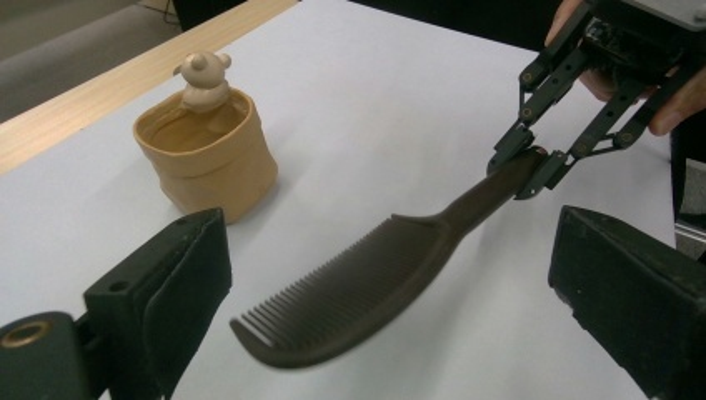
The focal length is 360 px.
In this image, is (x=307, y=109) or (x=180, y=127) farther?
(x=307, y=109)

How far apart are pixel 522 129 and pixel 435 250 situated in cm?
11.5

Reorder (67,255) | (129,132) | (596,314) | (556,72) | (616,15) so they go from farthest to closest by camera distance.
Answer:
(129,132), (67,255), (556,72), (616,15), (596,314)

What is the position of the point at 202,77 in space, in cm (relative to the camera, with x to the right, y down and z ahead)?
(-9.9, -8.0, 23.5)

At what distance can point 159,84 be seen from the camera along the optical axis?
0.418 meters

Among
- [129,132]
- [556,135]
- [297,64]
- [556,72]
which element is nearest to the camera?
[556,72]

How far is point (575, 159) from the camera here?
21.9 cm

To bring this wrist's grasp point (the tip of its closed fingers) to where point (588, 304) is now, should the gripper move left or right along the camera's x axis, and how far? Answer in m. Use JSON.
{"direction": "right", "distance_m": 0.042}

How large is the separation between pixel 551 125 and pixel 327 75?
249mm

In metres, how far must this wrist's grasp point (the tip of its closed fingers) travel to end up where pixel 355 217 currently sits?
0.172

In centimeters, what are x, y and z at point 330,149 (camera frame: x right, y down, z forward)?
(-2.1, -4.7, 33.4)

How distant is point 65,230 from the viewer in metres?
0.262

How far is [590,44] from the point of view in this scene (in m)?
0.206

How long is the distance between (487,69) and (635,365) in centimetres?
43.5

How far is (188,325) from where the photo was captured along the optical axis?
74 mm

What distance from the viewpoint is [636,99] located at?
0.201 metres

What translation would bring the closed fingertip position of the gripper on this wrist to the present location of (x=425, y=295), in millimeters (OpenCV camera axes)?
(40, 58, 133)

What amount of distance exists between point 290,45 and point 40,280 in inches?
13.78

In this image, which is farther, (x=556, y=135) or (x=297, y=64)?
(x=297, y=64)

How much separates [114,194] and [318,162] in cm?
16.6

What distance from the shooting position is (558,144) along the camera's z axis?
35.8cm

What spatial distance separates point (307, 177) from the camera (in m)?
0.310

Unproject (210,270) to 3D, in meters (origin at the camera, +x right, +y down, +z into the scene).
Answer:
(-0.033, 0.016, 0.083)

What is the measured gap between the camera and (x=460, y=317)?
238mm

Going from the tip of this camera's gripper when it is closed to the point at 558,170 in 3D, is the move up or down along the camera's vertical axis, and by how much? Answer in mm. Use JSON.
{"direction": "up", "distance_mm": 25}

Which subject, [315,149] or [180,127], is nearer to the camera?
[180,127]

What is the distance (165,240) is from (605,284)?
0.091 meters
